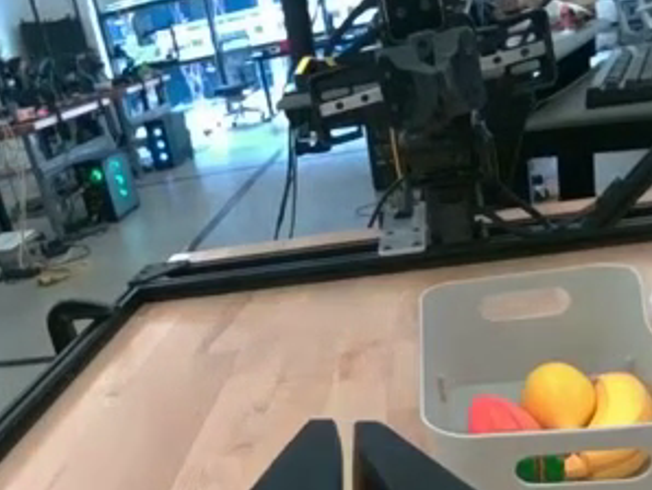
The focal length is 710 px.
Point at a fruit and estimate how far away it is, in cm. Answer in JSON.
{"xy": [559, 392], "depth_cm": 41.7}
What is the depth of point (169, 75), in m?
4.984
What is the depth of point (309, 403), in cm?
53.7
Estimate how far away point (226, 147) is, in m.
5.222
